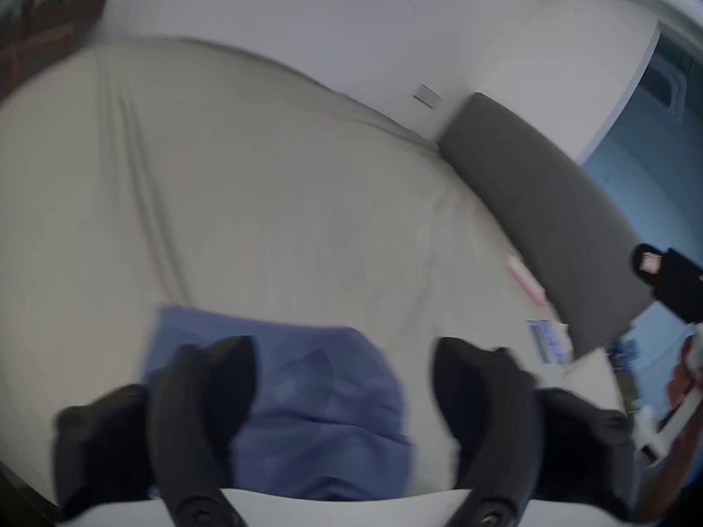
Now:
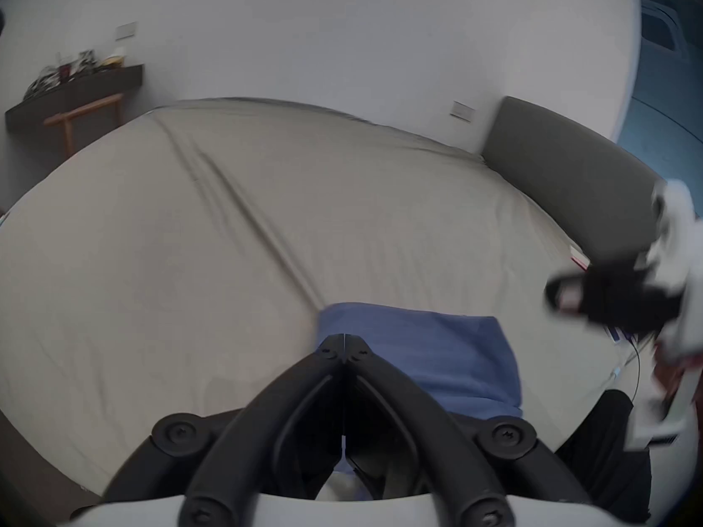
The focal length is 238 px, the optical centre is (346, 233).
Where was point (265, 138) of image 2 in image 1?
[198, 87]
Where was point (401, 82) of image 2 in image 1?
[370, 53]
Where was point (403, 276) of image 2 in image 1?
[294, 272]
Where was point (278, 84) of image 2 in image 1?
[238, 31]
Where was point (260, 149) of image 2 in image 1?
[186, 99]
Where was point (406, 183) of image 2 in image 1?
[339, 158]
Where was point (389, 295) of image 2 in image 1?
[270, 296]
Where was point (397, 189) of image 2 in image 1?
[325, 164]
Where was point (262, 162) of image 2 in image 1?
[180, 114]
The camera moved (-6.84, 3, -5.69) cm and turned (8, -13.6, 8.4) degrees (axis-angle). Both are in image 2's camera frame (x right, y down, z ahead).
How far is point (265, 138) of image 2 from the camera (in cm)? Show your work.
Same point in image 1: (198, 87)
Lens distortion: too large to triangulate
Estimated depth ≈ 67.3 cm
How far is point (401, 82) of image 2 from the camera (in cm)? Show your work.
Same point in image 1: (370, 53)
Lens distortion: too large to triangulate
Estimated depth ≈ 117.6 cm
